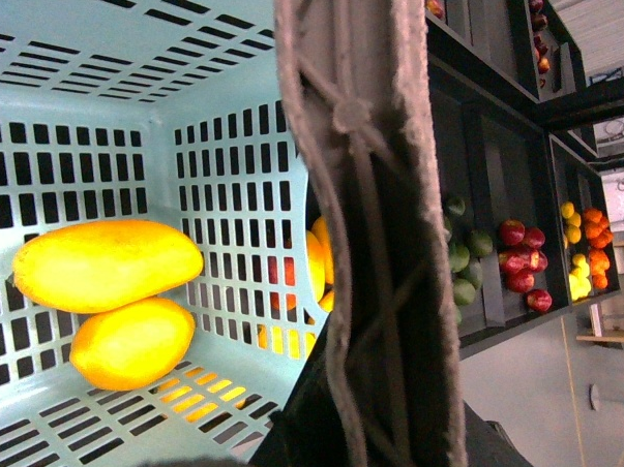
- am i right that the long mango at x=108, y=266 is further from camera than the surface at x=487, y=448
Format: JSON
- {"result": true}
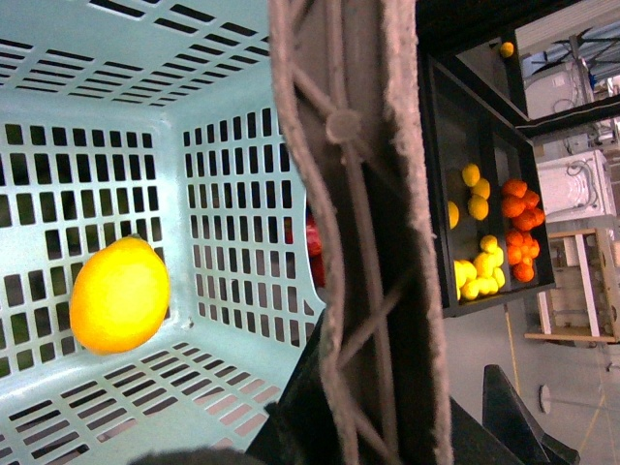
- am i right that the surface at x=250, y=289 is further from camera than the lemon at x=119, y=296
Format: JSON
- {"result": true}
